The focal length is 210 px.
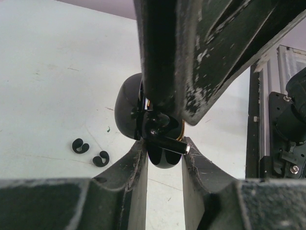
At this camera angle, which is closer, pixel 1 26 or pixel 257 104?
pixel 257 104

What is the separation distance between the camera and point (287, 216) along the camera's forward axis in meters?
0.029

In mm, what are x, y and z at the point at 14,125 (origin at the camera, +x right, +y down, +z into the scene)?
(-239, 18, 383)

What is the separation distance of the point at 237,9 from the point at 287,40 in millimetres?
618

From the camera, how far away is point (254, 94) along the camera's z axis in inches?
18.15

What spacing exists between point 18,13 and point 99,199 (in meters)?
0.699

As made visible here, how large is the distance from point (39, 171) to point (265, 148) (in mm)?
384

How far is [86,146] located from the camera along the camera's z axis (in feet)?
1.170

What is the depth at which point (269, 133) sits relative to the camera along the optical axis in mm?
388

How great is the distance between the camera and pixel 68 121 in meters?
0.392

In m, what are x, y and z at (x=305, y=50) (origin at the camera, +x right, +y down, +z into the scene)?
(0.436, -0.184, 0.560)

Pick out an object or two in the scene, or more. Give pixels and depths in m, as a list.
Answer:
- black pebble-shaped charging case (126, 104): 0.114 m
- black earbud (170, 143): 0.112 m

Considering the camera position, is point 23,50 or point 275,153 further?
point 23,50

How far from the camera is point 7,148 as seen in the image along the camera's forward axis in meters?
0.356

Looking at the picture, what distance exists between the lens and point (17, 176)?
1.083ft

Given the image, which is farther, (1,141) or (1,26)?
(1,26)

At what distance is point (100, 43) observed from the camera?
20.93 inches

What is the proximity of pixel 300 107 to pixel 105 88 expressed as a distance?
35.9 centimetres
